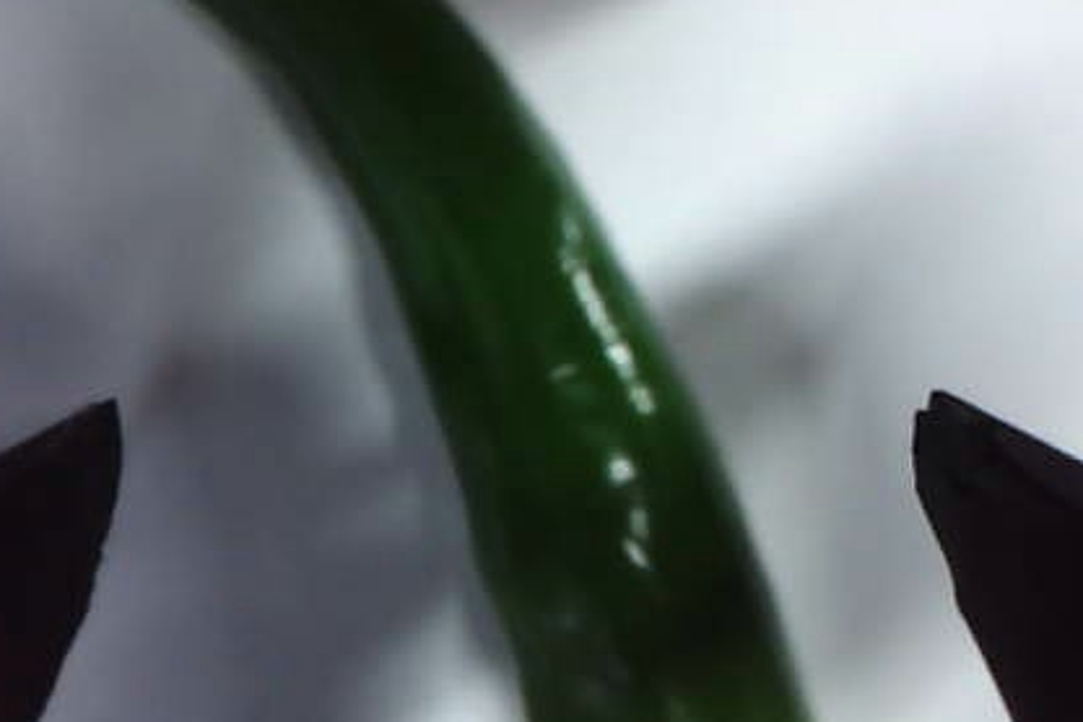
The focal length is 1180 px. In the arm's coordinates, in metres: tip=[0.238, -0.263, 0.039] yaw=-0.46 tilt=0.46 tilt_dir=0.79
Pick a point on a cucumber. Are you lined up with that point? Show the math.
Cucumber: at (505, 328)
Going straight down, the gripper lands at: (522, 437)
Gap right in the picture ≈ -0.003 m
Gap up in the picture ≈ 0.013 m
Picture right, in the arm's axes = (cos(yaw), sin(yaw)) = (cos(-0.46), sin(-0.46)) = (0.896, -0.444)
Picture up, in the arm's axes = (-sin(yaw), cos(yaw)) = (0.444, 0.896)
Move = gap right * picture right + gap up * picture up = -0.003 * (0.896, -0.444) + 0.013 * (0.444, 0.896) = (0.003, 0.013) m
Goal = tip + move = (0.238, -0.263) + (0.003, 0.013) = (0.241, -0.250) m
Distance to move = sqrt(0.003^2 + 0.013^2) = 0.013 m
Lined up (within 0.02 m)? 0.013 < 0.02, so yes
